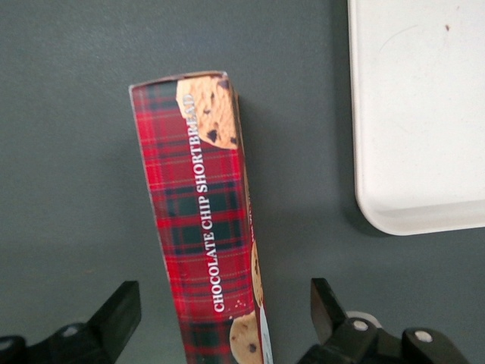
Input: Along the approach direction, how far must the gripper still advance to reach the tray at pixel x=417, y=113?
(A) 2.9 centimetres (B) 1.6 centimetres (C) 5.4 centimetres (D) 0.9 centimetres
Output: (C)
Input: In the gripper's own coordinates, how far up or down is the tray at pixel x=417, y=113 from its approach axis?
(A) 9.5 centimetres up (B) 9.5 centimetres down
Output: (A)
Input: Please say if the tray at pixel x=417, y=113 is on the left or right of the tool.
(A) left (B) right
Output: (B)
